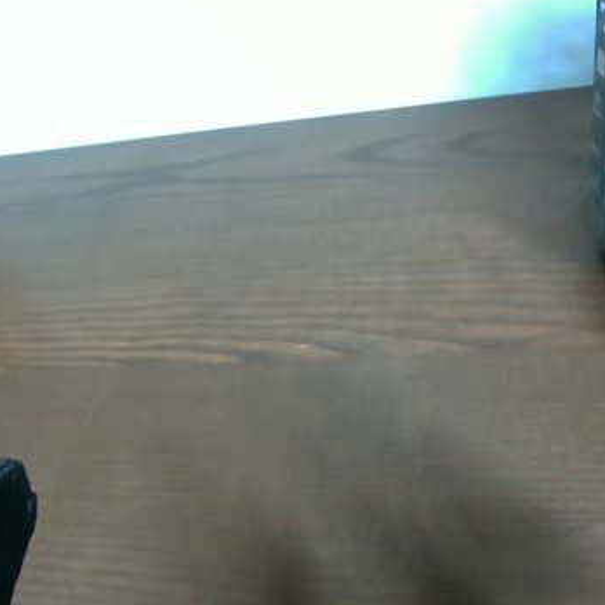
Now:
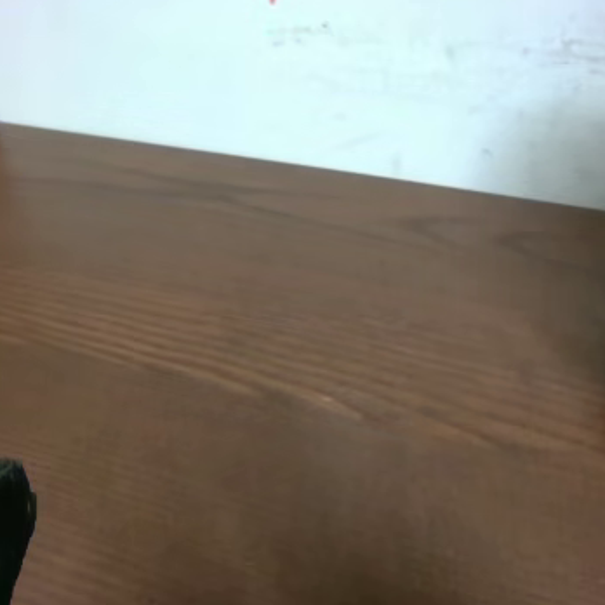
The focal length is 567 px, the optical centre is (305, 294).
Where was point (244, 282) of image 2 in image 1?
[203, 256]
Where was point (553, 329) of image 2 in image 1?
[515, 220]
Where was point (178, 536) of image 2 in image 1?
[184, 512]
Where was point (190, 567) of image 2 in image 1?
[201, 537]
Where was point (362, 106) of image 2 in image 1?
[281, 50]
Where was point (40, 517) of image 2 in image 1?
[48, 523]
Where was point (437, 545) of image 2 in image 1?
[434, 455]
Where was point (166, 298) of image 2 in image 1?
[130, 291]
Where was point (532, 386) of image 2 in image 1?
[503, 281]
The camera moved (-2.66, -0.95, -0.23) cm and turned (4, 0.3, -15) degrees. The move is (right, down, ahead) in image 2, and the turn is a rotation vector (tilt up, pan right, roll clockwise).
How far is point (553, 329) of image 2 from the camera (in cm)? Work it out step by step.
In image 1: (515, 220)
Lens distortion: small
With the camera's turn undone = (515, 220) rotated by (-4, -0.3, 15) degrees = (518, 316)
Parallax in x = 518 - 553 = -35 px
Pixels from centre = 518 - 305 = 213 px
Depth = (focal length * move right - pixels from centre * move ahead) / parallax = (567 * (-2.66) - 213 * (-0.23)) / (-35) = (-1508.22 - (-48.99)) / (-35) = -1459.23 / (-35) = 41.7 cm
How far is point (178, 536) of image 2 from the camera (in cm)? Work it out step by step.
In image 1: (184, 512)
Lens distortion: small
With the camera's turn undone = (184, 512) rotated by (-4, -0.3, 15) degrees = (118, 518)
Parallax in x = 118 - 178 = -60 px
Pixels from centre = 118 - 305 = -187 px
Depth = (focal length * move right - pixels from centre * move ahead) / parallax = (567 * (-2.66) - (-187) * (-0.23)) / (-60) = (-1508.22 - 43.01) / (-60) = -1551.23 / (-60) = 25.9 cm
